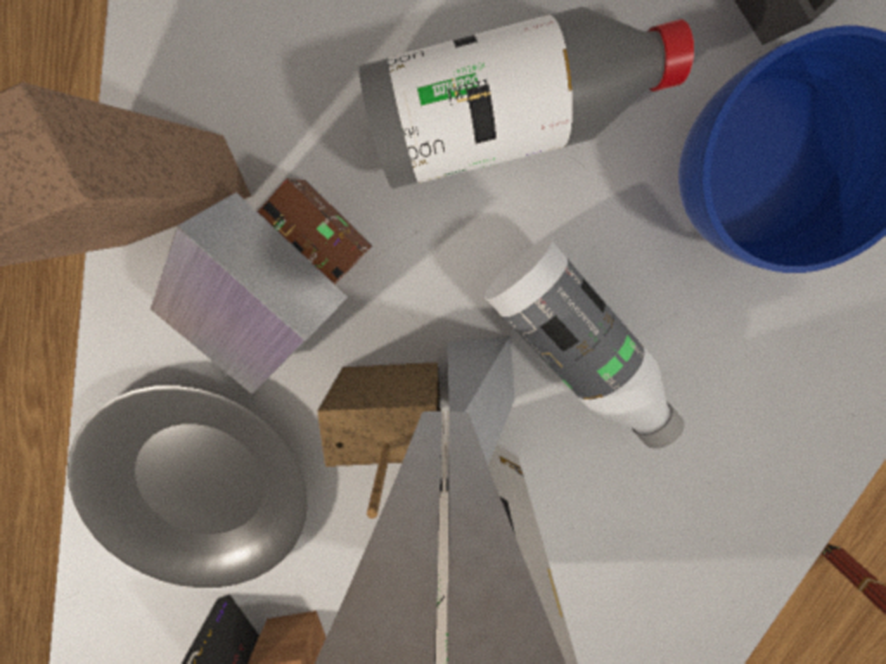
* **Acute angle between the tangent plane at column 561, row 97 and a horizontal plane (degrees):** 20
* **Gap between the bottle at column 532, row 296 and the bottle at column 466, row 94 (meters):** 0.05
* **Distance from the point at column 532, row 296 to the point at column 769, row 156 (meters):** 0.17
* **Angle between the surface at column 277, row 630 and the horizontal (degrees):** 90
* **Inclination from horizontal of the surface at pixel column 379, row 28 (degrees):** 0
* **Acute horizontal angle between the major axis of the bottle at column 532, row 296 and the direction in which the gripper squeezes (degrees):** 46
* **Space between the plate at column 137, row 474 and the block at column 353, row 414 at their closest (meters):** 0.04
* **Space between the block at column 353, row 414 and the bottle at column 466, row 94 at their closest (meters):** 0.12
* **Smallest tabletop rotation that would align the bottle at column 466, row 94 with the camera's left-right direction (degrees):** 13
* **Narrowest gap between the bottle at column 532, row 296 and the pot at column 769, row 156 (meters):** 0.07
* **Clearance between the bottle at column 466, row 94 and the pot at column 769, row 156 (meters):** 0.02
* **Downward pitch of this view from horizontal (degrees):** 73
